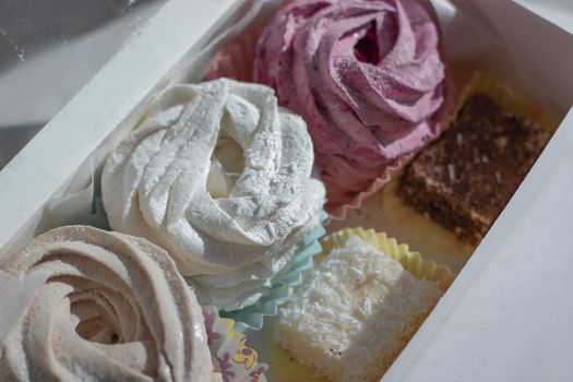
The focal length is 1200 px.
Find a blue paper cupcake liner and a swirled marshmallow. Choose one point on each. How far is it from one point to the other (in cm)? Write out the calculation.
Blue paper cupcake liner: pixel (277, 282), depth ≈ 34.4 cm
Swirled marshmallow: pixel (217, 186), depth ≈ 33.2 cm
Difference in the image plane ≈ 3.2 cm
Depth difference = 34.4 − 33.2 = 1.2 cm
Straight-line distance = √(difference in the image plane² + depth difference²) = √(3.2² + 1.2²) = 3.4 cm
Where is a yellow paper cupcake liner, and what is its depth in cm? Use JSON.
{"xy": [395, 253], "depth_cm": 36.2}
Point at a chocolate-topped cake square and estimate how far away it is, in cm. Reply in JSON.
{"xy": [473, 168], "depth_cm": 38.8}
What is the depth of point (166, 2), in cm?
35.3
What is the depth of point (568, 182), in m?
0.324
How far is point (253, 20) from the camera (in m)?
0.376
